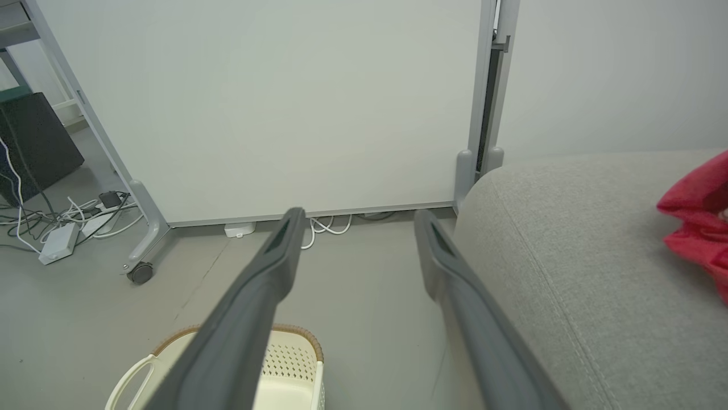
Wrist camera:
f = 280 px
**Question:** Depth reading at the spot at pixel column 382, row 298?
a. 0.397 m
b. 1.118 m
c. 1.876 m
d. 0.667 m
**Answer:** d

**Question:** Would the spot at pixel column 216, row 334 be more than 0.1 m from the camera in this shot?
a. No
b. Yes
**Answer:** a

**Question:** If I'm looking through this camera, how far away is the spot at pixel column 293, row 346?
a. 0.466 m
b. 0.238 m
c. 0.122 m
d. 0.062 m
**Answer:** a

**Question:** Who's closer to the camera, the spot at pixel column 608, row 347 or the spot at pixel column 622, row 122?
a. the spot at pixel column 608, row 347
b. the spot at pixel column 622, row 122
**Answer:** a

